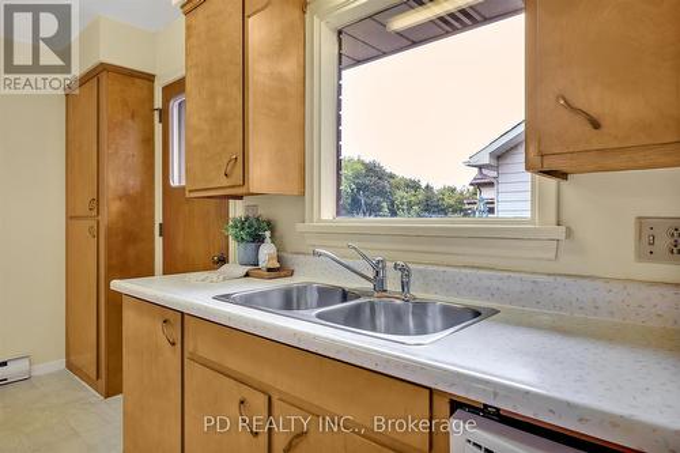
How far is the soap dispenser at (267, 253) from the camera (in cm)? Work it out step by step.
Edge pixels: (266, 231), (273, 269)
True size: about 18.3 cm
Size in the image = sqrt((273 - 266)^2 + (269 - 231)^2) = 39 px
Focal length: about 400 px
Depth = focal length * true size / size in the image = 400 * 18.3 / 39 = 187.7 cm
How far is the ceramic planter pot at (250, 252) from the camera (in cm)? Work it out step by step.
Edge pixels: (236, 243), (262, 243)
True size: about 12.8 cm
Size in the image = 262 - 236 = 26 px
Depth = focal length * true size / size in the image = 400 * 12.8 / 26 = 196.9 cm
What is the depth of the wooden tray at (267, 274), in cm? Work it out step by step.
Edge pixels: (246, 273), (293, 274)
True size: about 21.7 cm
Size in the image = sqrt((293 - 246)^2 + (274 - 273)^2) = 47 px
Depth = focal length * true size / size in the image = 400 * 21.7 / 47 = 184.7 cm
